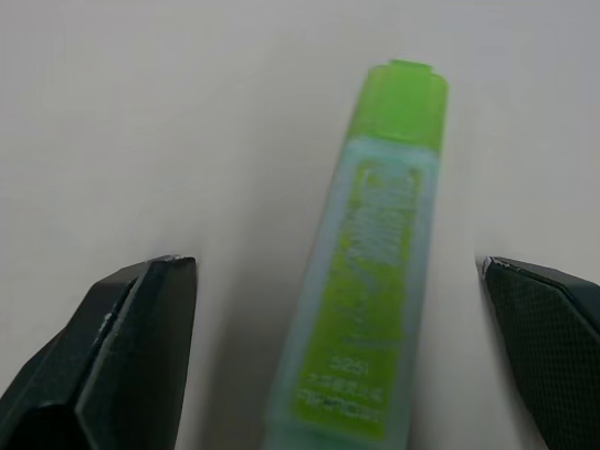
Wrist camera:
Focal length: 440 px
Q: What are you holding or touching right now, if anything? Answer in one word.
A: Nothing
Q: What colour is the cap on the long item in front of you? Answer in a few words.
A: Bright green
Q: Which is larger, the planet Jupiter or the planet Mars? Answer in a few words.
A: Jupiter is larger
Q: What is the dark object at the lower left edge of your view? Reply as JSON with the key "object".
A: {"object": "gripper finger"}
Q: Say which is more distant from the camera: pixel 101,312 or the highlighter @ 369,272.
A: the highlighter @ 369,272
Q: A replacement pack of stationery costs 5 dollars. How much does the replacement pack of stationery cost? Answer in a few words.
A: 5 dollars
